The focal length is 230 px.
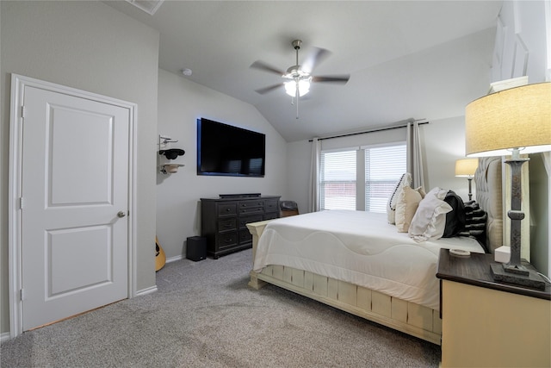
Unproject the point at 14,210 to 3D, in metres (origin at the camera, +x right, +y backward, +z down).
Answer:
(-1.97, -1.73, 0.20)

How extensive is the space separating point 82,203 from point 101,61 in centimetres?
134

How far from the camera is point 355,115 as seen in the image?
4.52 m

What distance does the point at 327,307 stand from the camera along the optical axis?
218cm

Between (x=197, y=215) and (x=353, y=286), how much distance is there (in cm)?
287

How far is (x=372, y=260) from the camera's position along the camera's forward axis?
178 centimetres

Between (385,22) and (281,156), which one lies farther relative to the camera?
(281,156)

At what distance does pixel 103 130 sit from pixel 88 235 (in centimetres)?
99

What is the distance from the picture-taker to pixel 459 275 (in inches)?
45.0

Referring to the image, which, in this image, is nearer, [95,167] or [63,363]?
[63,363]

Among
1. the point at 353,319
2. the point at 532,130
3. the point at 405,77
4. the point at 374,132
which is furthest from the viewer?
the point at 374,132

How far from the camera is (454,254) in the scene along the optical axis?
1462 millimetres

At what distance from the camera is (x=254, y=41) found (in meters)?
2.79

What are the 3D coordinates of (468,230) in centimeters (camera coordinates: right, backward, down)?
(159, -190, 38)

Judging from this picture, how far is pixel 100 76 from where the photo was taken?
2.17 meters

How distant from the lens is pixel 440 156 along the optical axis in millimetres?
3992

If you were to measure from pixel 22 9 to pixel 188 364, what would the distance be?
9.43ft

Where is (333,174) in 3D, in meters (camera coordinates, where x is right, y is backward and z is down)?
(1.34, -5.32, -0.22)

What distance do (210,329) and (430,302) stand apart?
162 cm

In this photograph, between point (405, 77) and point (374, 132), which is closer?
point (405, 77)

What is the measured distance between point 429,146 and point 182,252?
15.1 ft

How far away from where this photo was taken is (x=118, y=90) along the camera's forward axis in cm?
229

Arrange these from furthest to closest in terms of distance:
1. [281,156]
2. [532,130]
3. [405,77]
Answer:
[281,156] → [405,77] → [532,130]
